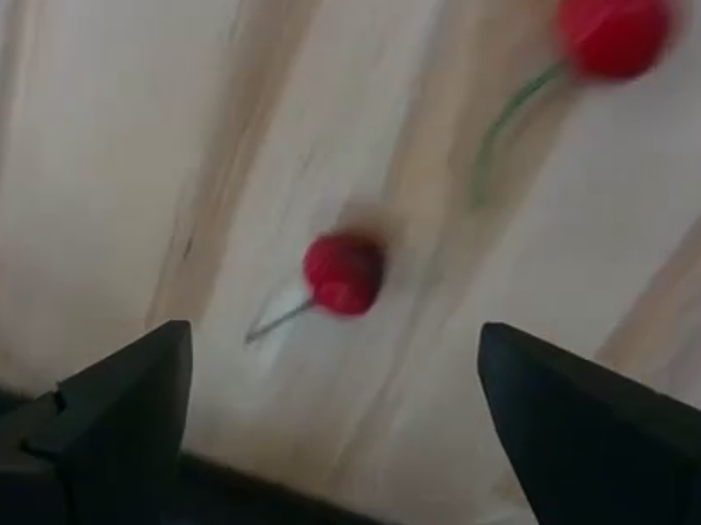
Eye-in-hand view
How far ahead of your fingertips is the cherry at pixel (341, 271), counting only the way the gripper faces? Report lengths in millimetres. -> About 40 millimeters
